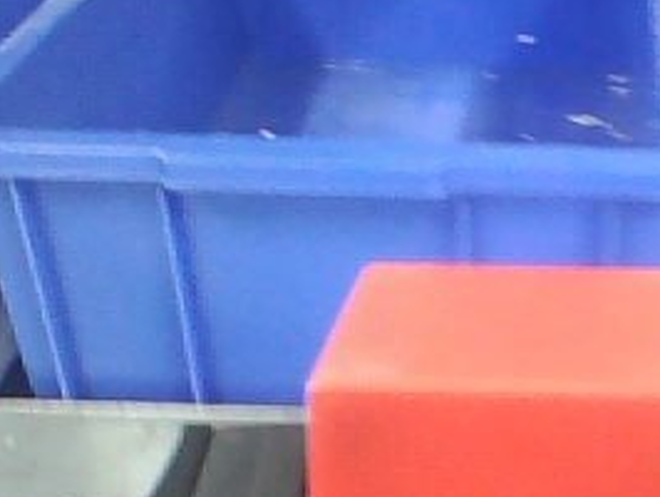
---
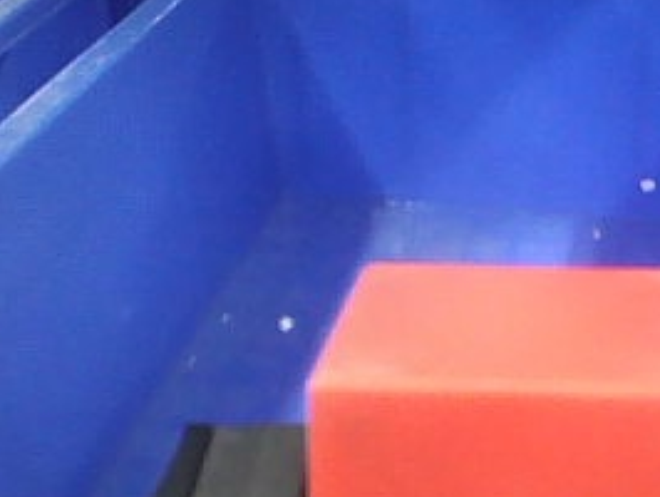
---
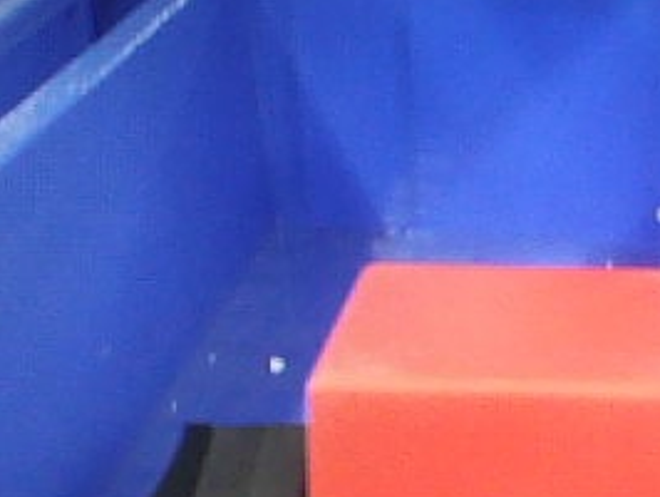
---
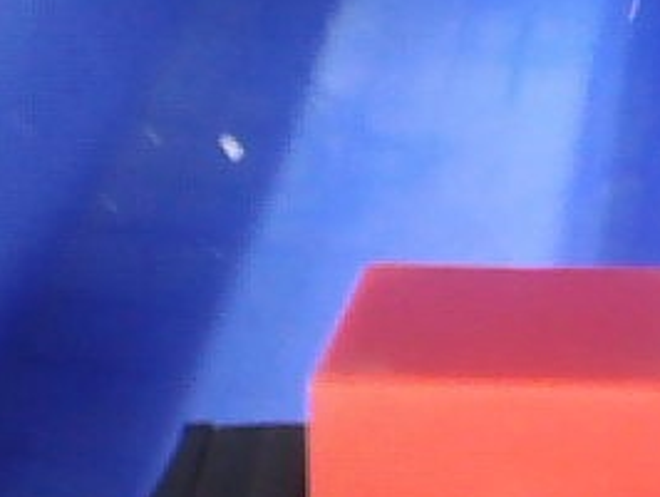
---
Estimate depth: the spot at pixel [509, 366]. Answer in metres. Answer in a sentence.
The spot at pixel [509, 366] is at a depth of 0.099 m.
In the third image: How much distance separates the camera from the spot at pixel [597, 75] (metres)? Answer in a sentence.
As far as I can tell, the spot at pixel [597, 75] is 0.638 m from the camera.
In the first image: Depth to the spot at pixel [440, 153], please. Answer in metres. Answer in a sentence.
Along the camera's viewing axis, the spot at pixel [440, 153] is 0.553 m out.
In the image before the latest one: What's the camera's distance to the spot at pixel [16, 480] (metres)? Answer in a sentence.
The spot at pixel [16, 480] appears at a camera distance of 0.493 m.
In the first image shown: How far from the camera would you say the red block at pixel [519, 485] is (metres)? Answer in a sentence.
From where the picture was taken, the red block at pixel [519, 485] is about 0.098 m away.
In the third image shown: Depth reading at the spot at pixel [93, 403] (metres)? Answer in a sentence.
The scene depth at the spot at pixel [93, 403] is 0.545 m.
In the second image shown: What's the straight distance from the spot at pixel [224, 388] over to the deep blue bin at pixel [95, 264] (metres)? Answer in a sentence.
A string stretched from the spot at pixel [224, 388] to the deep blue bin at pixel [95, 264] would measure 0.104 m.
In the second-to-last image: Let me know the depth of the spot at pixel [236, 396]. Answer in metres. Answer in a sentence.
The spot at pixel [236, 396] is at a depth of 0.609 m.
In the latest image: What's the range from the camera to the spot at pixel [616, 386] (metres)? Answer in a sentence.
The distance between the lens and the spot at pixel [616, 386] is 0.095 m.
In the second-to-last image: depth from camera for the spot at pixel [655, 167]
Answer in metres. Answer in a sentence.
From the lens, the spot at pixel [655, 167] is about 0.655 m away.
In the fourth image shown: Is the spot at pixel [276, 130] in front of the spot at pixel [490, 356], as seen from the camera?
no
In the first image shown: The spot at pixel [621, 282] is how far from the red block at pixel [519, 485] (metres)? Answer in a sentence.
Going straight from the red block at pixel [519, 485] to the spot at pixel [621, 282] covers 0.027 m.
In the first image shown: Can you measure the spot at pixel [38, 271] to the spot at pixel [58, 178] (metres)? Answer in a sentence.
The real-world distance between the spot at pixel [38, 271] and the spot at pixel [58, 178] is approximately 0.057 m.
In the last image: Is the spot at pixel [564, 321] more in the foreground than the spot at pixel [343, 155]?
yes
